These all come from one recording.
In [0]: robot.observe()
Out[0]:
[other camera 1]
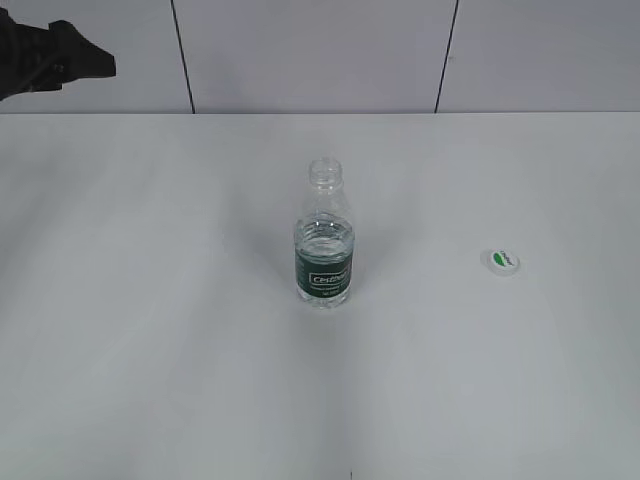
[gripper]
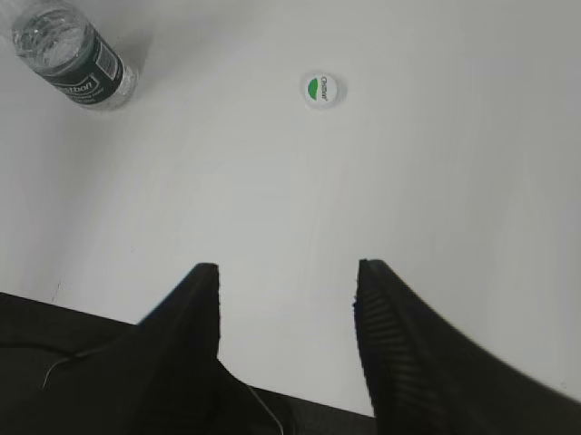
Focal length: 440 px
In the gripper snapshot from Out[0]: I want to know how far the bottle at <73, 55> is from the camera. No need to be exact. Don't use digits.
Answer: Thirty-four centimetres
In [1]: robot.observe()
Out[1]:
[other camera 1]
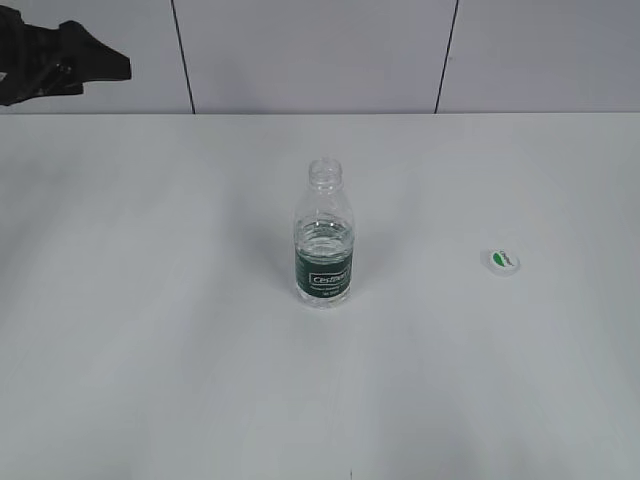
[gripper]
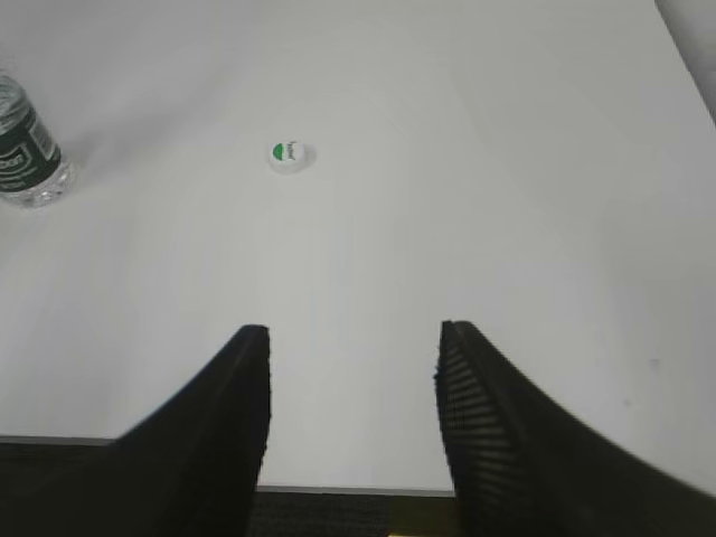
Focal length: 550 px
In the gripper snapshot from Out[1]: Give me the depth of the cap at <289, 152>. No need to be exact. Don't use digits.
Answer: Forty-six centimetres
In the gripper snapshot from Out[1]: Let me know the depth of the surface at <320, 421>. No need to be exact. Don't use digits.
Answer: Thirty-four centimetres
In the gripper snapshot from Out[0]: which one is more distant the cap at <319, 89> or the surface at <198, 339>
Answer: The cap at <319, 89>
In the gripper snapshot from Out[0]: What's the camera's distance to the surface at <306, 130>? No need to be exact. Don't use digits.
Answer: Forty-one centimetres
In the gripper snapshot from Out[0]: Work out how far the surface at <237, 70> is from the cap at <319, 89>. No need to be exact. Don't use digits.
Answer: Eight centimetres
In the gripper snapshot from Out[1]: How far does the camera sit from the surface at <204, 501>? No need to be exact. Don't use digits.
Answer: Seven centimetres
